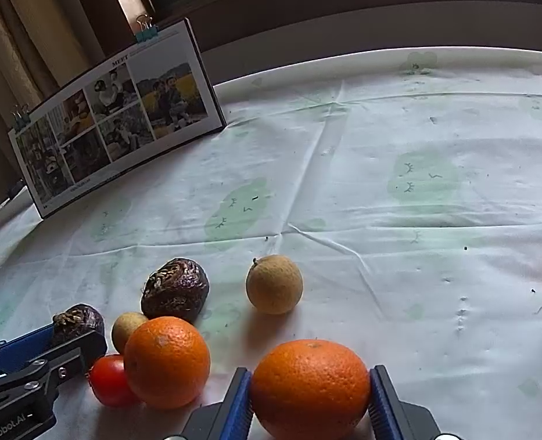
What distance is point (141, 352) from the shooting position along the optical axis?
0.129 meters

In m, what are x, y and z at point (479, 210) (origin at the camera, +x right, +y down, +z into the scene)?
(0.111, -0.009, 0.169)

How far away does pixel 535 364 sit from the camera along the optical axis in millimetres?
98

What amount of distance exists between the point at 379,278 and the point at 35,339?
0.206 meters

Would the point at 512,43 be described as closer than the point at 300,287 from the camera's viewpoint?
No

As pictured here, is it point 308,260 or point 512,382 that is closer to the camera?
point 512,382

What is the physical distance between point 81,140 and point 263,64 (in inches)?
17.30

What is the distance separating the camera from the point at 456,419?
9.6 cm

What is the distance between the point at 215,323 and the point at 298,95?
0.296 meters

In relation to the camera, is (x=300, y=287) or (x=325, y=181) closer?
(x=300, y=287)

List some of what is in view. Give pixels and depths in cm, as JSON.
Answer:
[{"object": "large orange", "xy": [311, 396], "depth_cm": 9.4}, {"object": "pale round fruit", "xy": [274, 284], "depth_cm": 15.3}]

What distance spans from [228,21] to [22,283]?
63.8 centimetres

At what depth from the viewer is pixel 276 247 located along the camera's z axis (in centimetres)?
20.2

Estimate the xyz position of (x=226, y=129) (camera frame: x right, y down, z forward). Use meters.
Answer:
(-0.049, -0.101, 0.385)

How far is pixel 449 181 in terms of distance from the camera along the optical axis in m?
0.196

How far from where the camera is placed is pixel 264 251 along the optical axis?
0.664ft

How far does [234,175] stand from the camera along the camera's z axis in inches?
11.46

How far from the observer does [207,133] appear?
0.394 meters
